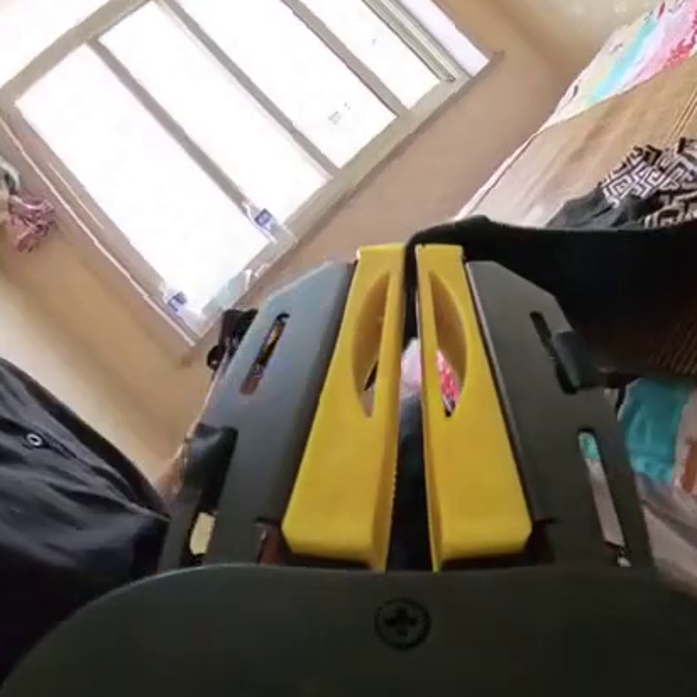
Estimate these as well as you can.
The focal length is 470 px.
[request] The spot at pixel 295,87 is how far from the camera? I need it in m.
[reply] The depth is 1.793 m.
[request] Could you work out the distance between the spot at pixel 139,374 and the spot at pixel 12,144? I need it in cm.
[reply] The distance is about 100.3 cm.
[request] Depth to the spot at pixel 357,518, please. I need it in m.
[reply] Estimated at 0.068 m.
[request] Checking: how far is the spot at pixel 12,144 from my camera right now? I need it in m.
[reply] Somewhere near 1.448 m.
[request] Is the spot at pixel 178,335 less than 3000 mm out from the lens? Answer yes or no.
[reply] yes
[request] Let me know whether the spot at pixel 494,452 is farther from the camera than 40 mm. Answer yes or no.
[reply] yes
